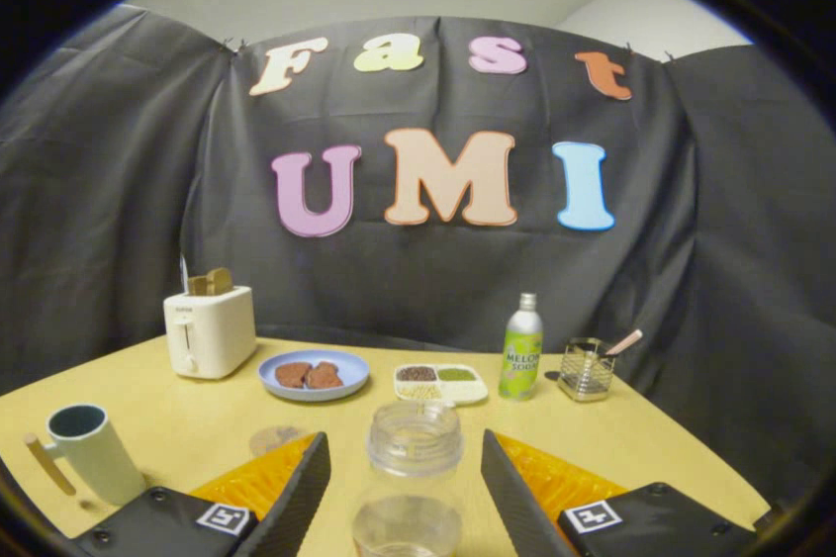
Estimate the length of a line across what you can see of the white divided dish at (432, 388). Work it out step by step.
Real size ≈ 15.1 cm
Edges: (393, 383), (484, 385)
Size in pixels = √((484 - 393)² + (385 - 383)²) = 91 px
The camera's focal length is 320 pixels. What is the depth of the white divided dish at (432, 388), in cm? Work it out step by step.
Depth = focal length · real size / size in pixels = 320 · 15.1 / 91 = 53.1 cm
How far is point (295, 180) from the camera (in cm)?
83.6
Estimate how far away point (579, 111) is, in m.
0.677
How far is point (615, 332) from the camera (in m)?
0.771
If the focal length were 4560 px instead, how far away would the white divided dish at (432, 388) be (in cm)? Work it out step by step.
Depth = focal length · real size / size in pixels = 4560 · 15.1 / 91 = 756.7 cm
